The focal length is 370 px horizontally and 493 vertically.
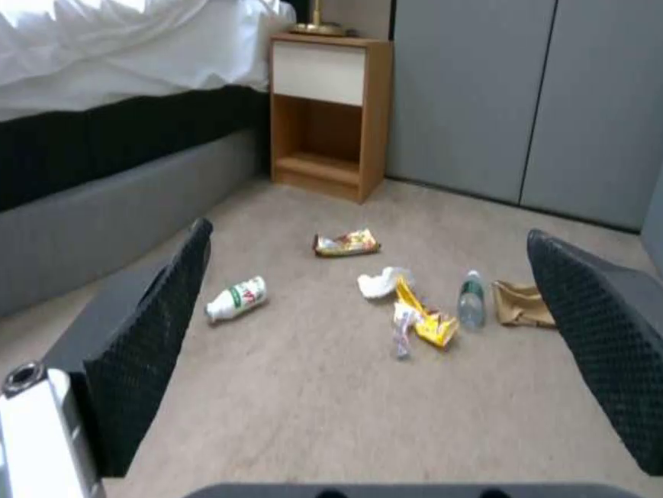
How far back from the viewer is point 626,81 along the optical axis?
3.851ft

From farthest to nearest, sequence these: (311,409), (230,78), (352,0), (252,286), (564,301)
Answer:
(352,0)
(230,78)
(252,286)
(311,409)
(564,301)

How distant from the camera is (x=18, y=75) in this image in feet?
2.215

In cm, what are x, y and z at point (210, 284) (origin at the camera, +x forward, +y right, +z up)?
(92.1, -29.6, -6.5)

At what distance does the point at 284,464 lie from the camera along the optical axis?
0.546 metres

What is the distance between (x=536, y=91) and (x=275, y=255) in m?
1.021

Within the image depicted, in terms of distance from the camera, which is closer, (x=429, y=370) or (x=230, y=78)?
(x=429, y=370)

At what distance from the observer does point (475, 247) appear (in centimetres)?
112.9

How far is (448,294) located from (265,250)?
506 millimetres

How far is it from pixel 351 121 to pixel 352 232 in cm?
61.2

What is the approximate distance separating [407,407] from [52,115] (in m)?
0.828

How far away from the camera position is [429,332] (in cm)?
76.5

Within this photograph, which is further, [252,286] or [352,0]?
[352,0]

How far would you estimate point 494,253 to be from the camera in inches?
43.55

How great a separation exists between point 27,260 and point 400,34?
4.182ft

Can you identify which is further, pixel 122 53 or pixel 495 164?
pixel 495 164

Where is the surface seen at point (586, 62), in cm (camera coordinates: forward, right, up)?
(120.8, 85.6, 47.1)

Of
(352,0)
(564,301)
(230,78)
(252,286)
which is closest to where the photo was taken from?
(564,301)

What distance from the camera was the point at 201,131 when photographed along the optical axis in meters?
1.162

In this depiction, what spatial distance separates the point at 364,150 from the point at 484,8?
57.0 cm

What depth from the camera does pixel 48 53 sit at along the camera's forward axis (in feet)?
2.320

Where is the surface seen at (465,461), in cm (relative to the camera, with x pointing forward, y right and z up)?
(55.6, 20.3, -24.2)

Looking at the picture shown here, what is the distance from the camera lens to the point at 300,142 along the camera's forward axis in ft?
5.384
